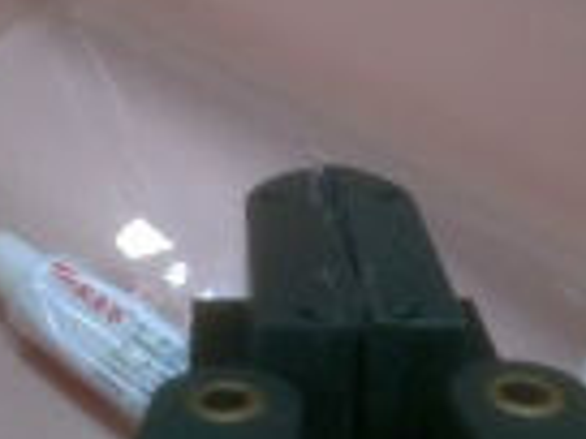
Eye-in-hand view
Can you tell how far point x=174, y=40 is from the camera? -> I'd estimate 281 millimetres.
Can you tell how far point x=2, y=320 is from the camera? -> I'd estimate 231 millimetres.
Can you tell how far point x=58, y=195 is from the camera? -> I'd estimate 252 millimetres.
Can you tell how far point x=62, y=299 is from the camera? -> I'd estimate 219 millimetres.
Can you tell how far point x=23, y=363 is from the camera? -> I'd estimate 224 millimetres.
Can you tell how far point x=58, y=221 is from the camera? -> I'd estimate 247 millimetres.
